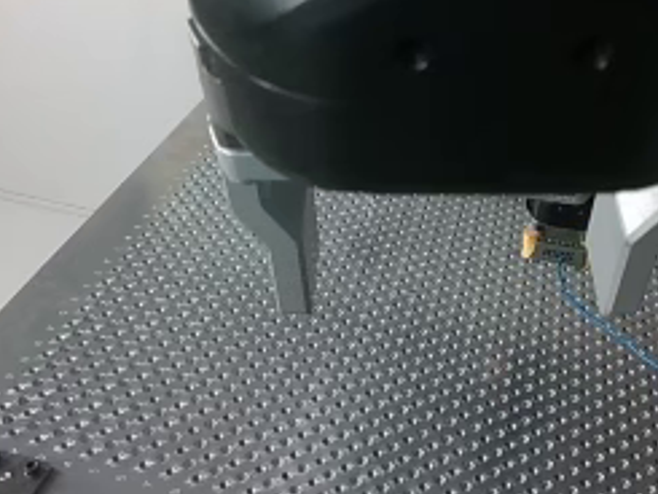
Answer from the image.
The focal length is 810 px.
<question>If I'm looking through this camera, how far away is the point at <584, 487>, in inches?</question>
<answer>Looks like 24.1 in.</answer>
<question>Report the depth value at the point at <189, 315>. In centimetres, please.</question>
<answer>I'd estimate 73.6 cm.</answer>
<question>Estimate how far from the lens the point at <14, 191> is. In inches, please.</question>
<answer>Depth: 80.5 in.</answer>
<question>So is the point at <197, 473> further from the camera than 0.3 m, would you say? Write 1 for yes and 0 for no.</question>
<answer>1</answer>
